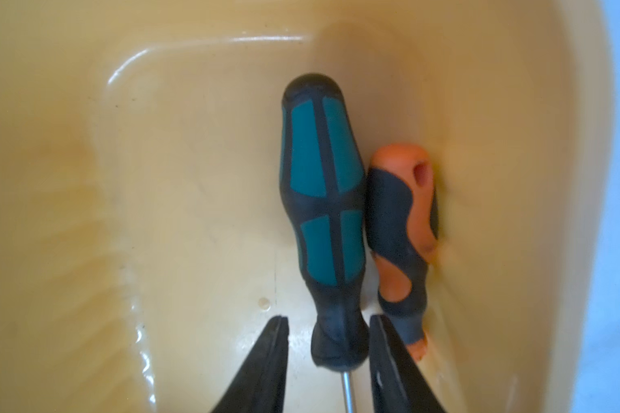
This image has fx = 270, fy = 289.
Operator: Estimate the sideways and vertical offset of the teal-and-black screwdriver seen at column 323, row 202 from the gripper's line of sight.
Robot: Left: 0.2 centimeters and up: 4.5 centimeters.
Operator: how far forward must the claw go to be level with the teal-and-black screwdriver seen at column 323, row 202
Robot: Approximately 0.6 centimeters.
